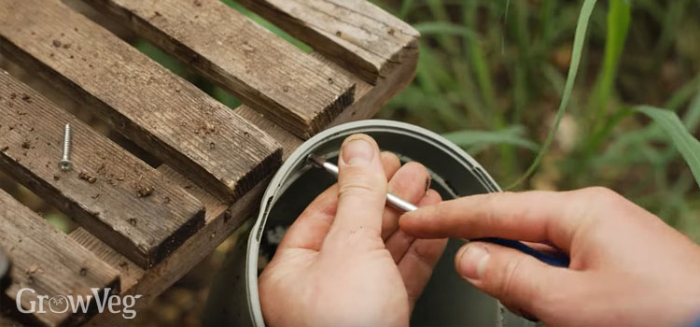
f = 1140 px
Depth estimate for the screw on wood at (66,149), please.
The camera is 83.8 cm from the screw on wood at (66,149).
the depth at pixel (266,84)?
Roughly 89.5 cm.
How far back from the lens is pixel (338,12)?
That's 95.1 cm.
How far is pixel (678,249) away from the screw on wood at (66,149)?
Best guess: 44.2 cm.
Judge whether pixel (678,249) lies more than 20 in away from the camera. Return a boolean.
true
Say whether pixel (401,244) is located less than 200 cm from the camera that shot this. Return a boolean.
true
